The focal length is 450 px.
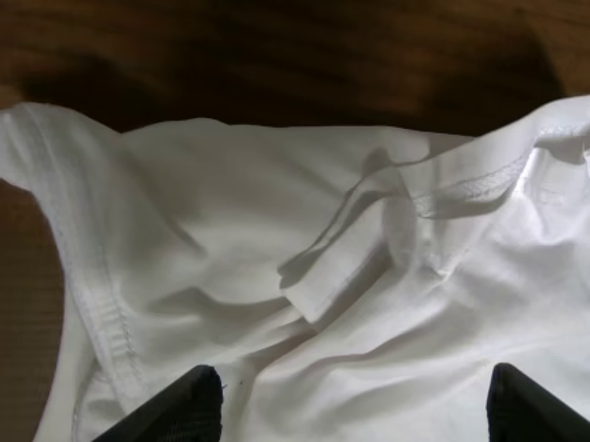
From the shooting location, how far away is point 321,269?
16.9 cm

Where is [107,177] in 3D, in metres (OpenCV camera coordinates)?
(-0.062, -0.014, 0.157)

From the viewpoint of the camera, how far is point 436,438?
0.19 meters

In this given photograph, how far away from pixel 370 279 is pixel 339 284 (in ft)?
0.04

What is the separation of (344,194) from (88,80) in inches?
3.86

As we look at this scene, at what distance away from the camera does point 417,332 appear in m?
0.17

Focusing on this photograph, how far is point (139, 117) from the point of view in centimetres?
16.7

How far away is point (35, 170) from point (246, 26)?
86mm

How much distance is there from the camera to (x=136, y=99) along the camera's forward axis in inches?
6.55

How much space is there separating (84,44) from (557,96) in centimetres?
18.8

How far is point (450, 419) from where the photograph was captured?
0.618 ft

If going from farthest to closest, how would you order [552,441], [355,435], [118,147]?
[355,435] > [118,147] > [552,441]

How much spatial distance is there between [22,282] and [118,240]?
0.04 metres

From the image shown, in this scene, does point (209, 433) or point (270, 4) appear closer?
point (209, 433)

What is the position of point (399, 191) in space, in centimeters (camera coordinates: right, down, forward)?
(4.1, -1.1, 17.0)

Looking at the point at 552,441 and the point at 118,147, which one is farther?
the point at 118,147

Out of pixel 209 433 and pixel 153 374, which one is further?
pixel 153 374

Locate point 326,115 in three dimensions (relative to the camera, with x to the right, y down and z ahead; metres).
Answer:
(0.013, -0.041, 0.174)

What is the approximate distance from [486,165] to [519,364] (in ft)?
0.31

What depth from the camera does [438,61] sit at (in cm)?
17.7

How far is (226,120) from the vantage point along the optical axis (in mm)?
170

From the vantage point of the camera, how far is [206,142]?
0.548ft

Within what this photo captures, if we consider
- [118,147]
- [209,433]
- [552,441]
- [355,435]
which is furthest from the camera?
[355,435]
